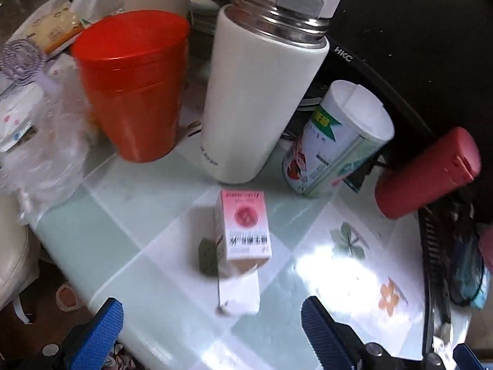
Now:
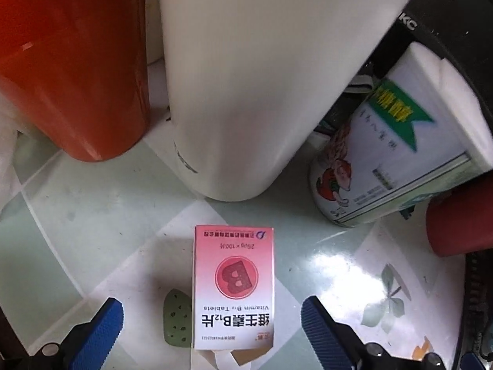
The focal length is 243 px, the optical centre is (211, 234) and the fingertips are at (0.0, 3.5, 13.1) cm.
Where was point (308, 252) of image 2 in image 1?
[287, 215]
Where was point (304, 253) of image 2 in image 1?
[285, 216]
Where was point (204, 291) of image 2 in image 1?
[229, 224]
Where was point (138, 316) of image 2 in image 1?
[182, 257]
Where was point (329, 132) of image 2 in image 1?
[293, 139]
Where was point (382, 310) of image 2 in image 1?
[346, 253]
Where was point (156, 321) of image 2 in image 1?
[194, 259]
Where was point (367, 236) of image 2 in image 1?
[326, 204]
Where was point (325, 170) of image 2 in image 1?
[291, 161]
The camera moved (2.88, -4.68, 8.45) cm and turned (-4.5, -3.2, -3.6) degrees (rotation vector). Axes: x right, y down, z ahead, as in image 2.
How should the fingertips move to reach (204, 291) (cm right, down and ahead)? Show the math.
Same point in image 1: (229, 224)
Lens distortion: small
Without the rotation = (229, 224) rotated by (4.5, 3.2, 3.6) degrees = (244, 206)
Disparity in y = 206 - 291 = -85 px
Pixels from centre = 206 - 234 = -28 px
Depth = (focal length * move down - pixels from centre * move ahead) / disparity = (243 * (-4.68) - (-28) * 8.45) / (-85) = (-1137.24 - (-236.6)) / (-85) = -900.64 / (-85) = 10.6 cm
Right of the camera = (x - centre x) * depth / focal length = (204 - 211) * 10.6 / 243 = -0.3 cm
Down from the camera = (y - centre y) * depth / focal length = (291 - 234) * 10.6 / 243 = 2.5 cm
From the fingertips = (right, down, depth) - fingertips = (-0.3, 2.5, 10.6) - (0.0, 3.5, 13.1) = (-0.3, -1.0, -2.5) cm
Would closing now pinch that exact spot? maybe
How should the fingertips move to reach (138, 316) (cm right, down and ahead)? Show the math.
Same point in image 1: (182, 257)
Lens distortion: too large to triangulate
Depth: about 13.6 cm
Right of the camera: about -4.4 cm
Down from the camera: about 5.0 cm
From the fingertips = (right, down, depth) - fingertips = (-4.4, 5.0, 13.6) - (0.0, 3.5, 13.1) = (-4.4, 1.5, 0.5) cm
Would closing now pinch that exact spot? maybe
